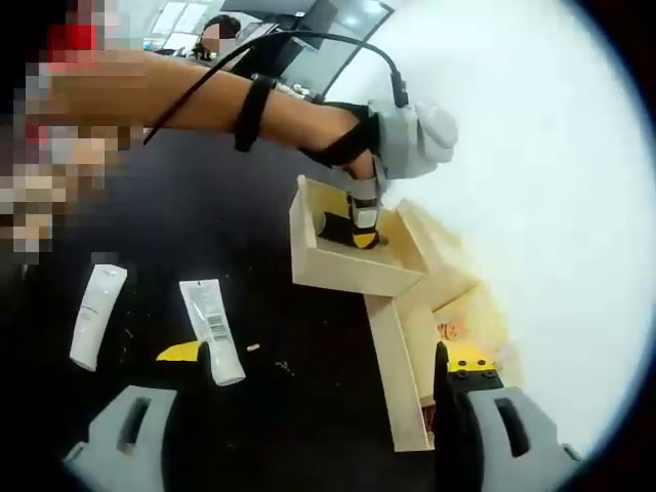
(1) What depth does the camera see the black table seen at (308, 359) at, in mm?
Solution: Around 218 millimeters.
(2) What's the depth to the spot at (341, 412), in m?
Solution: Around 0.189 meters.
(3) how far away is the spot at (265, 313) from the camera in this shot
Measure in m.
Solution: Around 0.230 meters.
